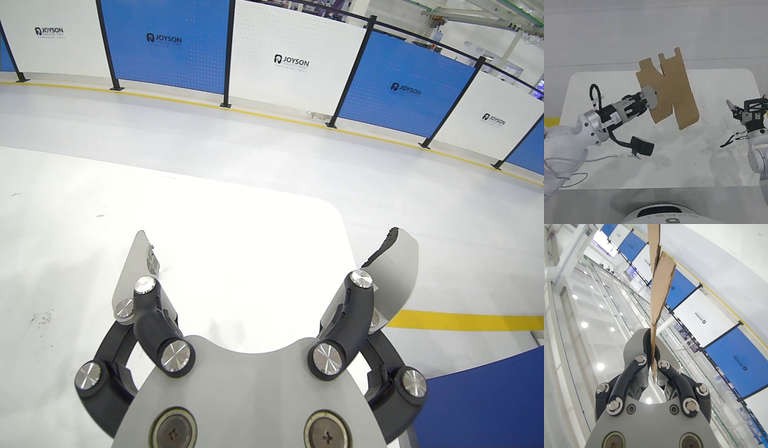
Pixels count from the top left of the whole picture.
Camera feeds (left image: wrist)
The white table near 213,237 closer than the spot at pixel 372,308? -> No
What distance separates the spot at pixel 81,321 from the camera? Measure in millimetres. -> Around 229 mm
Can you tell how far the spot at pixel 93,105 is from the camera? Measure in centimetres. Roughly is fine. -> Around 197 cm
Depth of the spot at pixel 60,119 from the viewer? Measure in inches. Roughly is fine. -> Around 68 in
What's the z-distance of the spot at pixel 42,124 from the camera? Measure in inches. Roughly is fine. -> Around 64 in
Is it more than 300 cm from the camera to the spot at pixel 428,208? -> No
